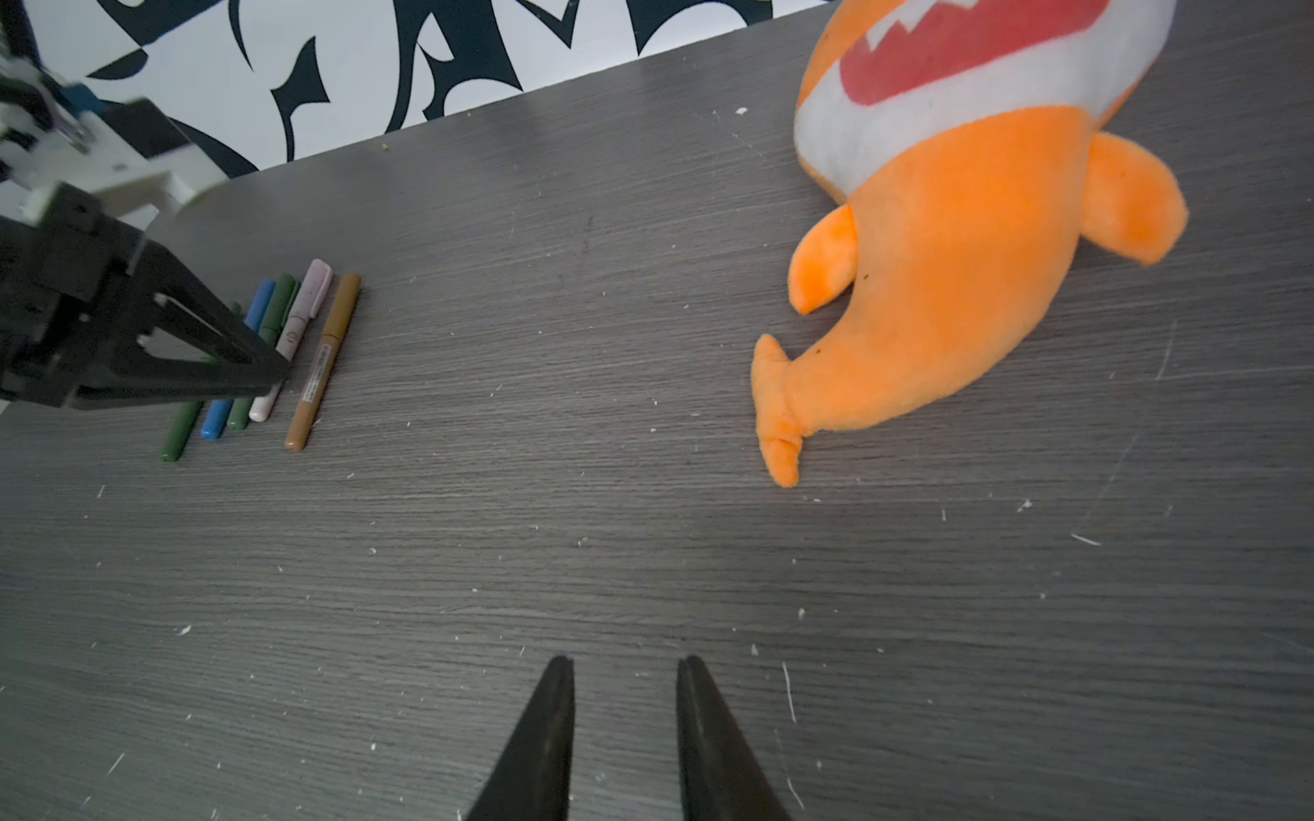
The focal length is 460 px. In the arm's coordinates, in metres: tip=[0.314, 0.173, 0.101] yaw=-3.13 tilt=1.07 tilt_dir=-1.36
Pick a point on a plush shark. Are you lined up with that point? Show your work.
Plush shark: pixel (960, 248)
Going straight down, the gripper lands at: (707, 699)
Gap right in the picture ≈ 0.109 m
Gap up in the picture ≈ 0.120 m
Picture right, in the arm's axes = (cos(yaw), sin(yaw)) = (cos(-3.13), sin(-3.13)) = (-1.000, -0.012)
Picture up, in the arm's axes = (-sin(yaw), cos(yaw)) = (0.012, -1.000)
Move = gap right * picture right + gap up * picture up = 0.109 * (-1.000, -0.012) + 0.120 * (0.012, -1.000) = (-0.108, -0.121) m
Target = tip + move = (0.314, 0.173) + (-0.108, -0.121) = (0.206, 0.052) m
Distance to move = sqrt((-0.108)^2 + (-0.121)^2) = 0.162 m
Lined up (within 0.02 m)? 0.162 >= 0.02, so no
